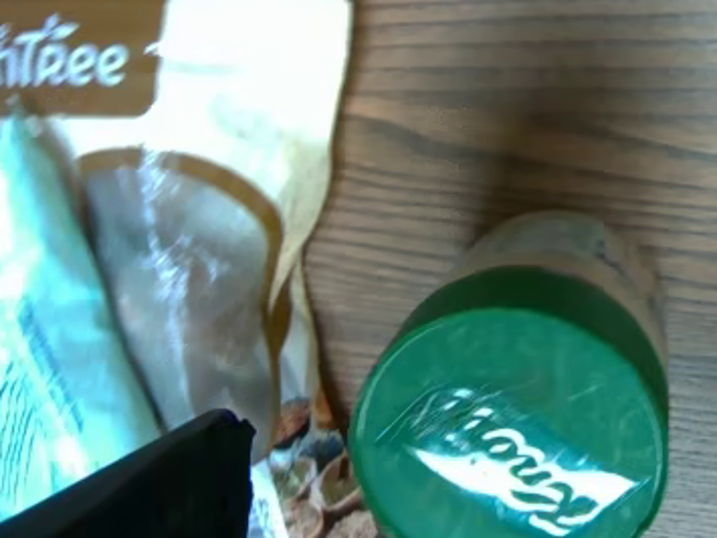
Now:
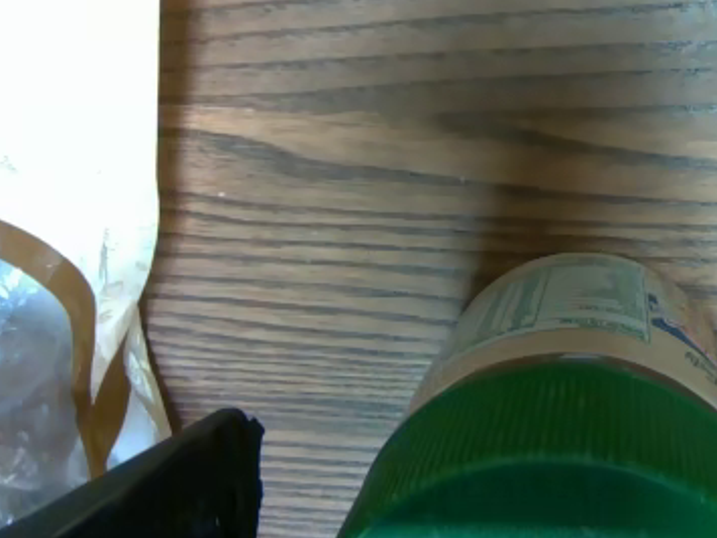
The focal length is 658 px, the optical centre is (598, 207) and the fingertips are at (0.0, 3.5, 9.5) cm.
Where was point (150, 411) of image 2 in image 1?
[304, 326]
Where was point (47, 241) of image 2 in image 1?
[263, 189]
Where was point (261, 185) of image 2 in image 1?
[399, 159]
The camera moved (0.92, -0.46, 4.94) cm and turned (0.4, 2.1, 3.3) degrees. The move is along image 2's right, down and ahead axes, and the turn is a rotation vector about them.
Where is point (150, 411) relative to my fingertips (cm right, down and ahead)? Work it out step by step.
Match in image 1: (304, 326)
Lens distortion: small
Corrected for the turn = (304, 326) rotated by (-0.4, -2.1, -3.3) degrees = (282, 351)
Disparity in x = 282 - 150 = 132 px
Pixels from centre = 282 - 598 = -316 px
Depth = (focal length · move right - pixels from centre · move ahead) / disparity = (658 · 0.92 - (-316) · 4.94) / 132 = (605.36 - (-1561.04)) / 132 = 2166.4 / 132 = 16.4 cm
Right of the camera ≈ -11.3 cm
Down from the camera ≈ 5.2 cm
From the fingertips = (right, down, depth) - fingertips = (-11.3, 5.2, 16.4) - (0.0, 3.5, 9.5) = (-11.3, 1.7, 6.9) cm
Between the fingers? no
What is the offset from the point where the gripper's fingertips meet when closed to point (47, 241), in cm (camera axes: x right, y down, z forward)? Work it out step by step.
Match in image 1: (263, 189)
Lens distortion: small
Corrected for the turn = (263, 189) rotated by (-0.4, -2.1, -3.3) degrees = (232, 214)
Disparity in x = 232 - 47 = 185 px
Pixels from centre = 232 - 598 = -366 px
Depth = (focal length · move right - pixels from centre · move ahead) / disparity = (658 · 0.92 - (-366) · 4.94) / 185 = (605.36 - (-1808.04)) / 185 = 2413.4 / 185 = 13.0 cm
Right of the camera = (x - centre x) · depth / focal length = (47 - 598) · 13.0 / 658 = -10.9 cm
Down from the camera = (y - centre y) · depth / focal length = (241 - 207) · 13.0 / 658 = 0.7 cm
From the fingertips = (right, down, depth) - fingertips = (-10.9, 0.7, 13.0) - (0.0, 3.5, 9.5) = (-10.9, -2.8, 3.5) cm
Between the fingers? no
